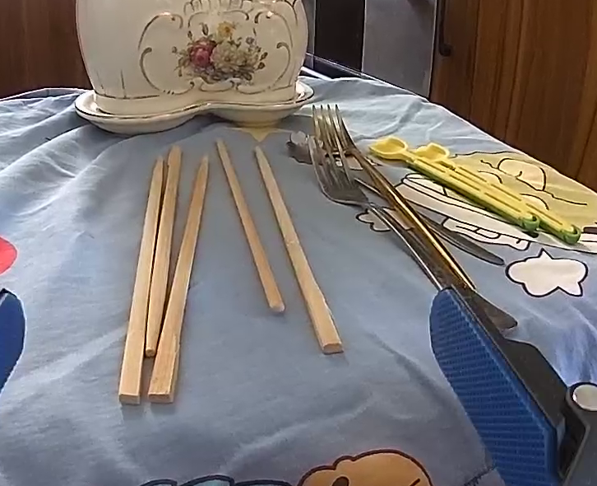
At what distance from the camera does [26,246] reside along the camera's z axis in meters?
0.210

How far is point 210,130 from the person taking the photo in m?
0.360

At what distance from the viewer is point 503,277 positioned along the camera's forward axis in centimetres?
22.0

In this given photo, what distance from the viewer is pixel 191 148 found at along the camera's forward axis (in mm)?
329

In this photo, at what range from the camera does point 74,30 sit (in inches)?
54.65

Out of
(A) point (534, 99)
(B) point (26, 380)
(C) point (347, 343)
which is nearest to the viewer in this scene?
(B) point (26, 380)

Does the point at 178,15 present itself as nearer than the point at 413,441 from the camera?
No

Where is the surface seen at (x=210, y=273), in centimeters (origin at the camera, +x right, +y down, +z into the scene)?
(-3.6, 1.3, 21.0)

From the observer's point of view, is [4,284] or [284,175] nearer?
[4,284]

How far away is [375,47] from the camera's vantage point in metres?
0.890

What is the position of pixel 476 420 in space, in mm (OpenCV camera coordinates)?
(38, 38, 97)

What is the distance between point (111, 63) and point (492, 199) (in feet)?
0.844

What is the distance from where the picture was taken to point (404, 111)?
427 mm

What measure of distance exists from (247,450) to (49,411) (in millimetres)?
61

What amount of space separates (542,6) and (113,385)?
0.651m

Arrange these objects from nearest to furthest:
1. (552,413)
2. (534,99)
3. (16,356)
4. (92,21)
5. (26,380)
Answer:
1. (552,413)
2. (16,356)
3. (26,380)
4. (92,21)
5. (534,99)

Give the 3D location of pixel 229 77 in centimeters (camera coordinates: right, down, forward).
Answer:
(-4.8, -11.8, 34.8)

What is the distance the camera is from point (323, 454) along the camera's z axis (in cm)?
14.3

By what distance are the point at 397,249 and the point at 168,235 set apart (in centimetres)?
10.7

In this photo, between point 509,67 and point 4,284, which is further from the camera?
point 509,67

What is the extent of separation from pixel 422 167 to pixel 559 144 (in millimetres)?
393

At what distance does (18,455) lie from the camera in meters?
0.122

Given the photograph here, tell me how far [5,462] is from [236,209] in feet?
0.561
